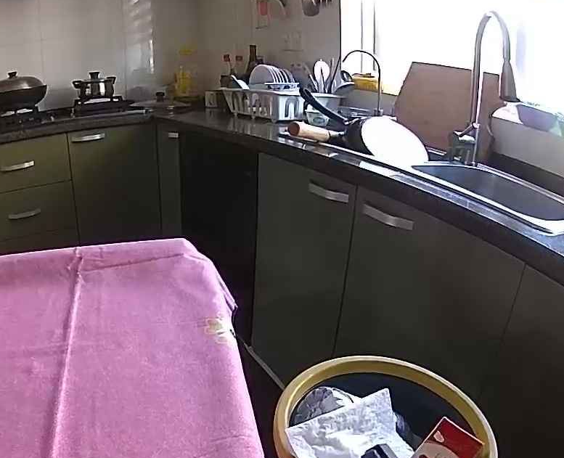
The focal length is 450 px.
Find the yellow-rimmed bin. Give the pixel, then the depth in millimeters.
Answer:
(481, 428), 408 millimeters

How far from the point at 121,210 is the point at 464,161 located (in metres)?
1.498

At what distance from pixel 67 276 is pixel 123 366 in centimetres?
21.0

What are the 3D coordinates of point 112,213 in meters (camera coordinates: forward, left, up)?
(1.963, 0.772, 0.090)

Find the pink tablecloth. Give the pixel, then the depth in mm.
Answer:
[30,375], 345 mm

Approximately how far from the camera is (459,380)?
0.749 meters

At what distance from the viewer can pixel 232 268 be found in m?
1.529

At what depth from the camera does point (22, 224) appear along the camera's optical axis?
1.734m

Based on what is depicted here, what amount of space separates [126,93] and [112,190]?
0.710m

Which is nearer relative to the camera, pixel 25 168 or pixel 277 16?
pixel 25 168

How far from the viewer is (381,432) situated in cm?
40.6

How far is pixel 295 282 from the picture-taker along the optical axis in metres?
1.203

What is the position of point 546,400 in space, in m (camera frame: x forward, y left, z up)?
(0.586, -0.438, -0.230)

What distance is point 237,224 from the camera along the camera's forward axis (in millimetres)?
1436

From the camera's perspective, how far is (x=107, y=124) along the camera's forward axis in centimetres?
184.3

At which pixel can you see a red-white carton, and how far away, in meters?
(447,451), 0.370 meters

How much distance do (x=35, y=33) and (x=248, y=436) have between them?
240.0 cm

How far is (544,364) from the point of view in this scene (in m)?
0.593

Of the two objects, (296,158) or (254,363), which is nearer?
(296,158)

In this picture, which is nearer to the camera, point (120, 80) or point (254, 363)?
point (254, 363)
